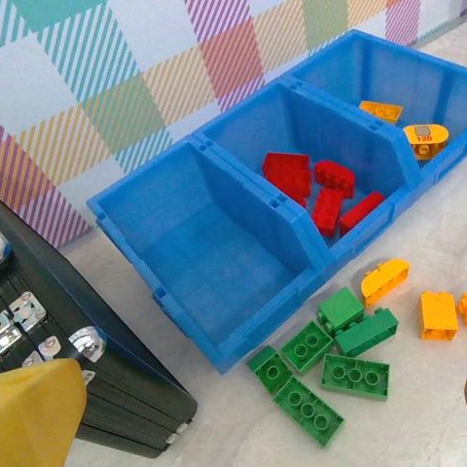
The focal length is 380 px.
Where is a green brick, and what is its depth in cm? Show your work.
Position in the image: (313, 415)
Endpoints: (282, 388), (334, 434)
Apparent size = √((334 − 282)² + (434 − 388)²) = 69 px
Real size ≈ 6.3 cm
Depth = focal length × real size / apparent size = 380 × 6.3 / 69 = 34.7 cm
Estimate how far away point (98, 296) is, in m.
0.454
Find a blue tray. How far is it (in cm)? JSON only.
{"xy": [230, 255], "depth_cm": 49.9}
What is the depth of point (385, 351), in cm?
39.9
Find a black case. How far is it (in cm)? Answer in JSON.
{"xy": [138, 408], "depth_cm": 28.8}
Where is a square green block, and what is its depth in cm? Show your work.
Position in the image: (311, 342)
Endpoints: (290, 362), (325, 331)
Apparent size = √((325 − 290)² + (362 − 331)²) = 47 px
Real size ≈ 4.9 cm
Depth = focal length × real size / apparent size = 380 × 4.9 / 47 = 39.6 cm
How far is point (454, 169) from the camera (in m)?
0.526
